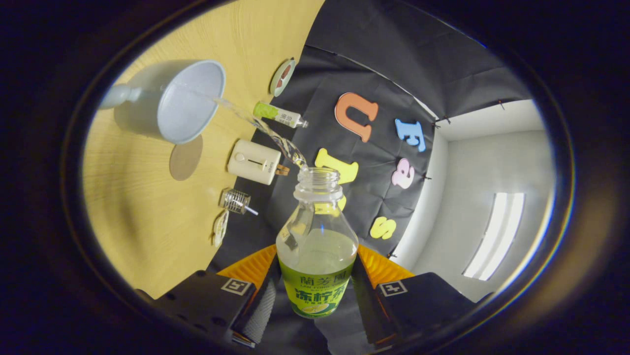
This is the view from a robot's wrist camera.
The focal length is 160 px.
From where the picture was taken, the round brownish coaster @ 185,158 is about 24.1 cm away.
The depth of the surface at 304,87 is 71.7 cm.
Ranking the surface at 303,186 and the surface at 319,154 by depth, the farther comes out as the surface at 319,154.
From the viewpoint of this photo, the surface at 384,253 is 121.2 cm away.
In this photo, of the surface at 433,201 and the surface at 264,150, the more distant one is the surface at 433,201.
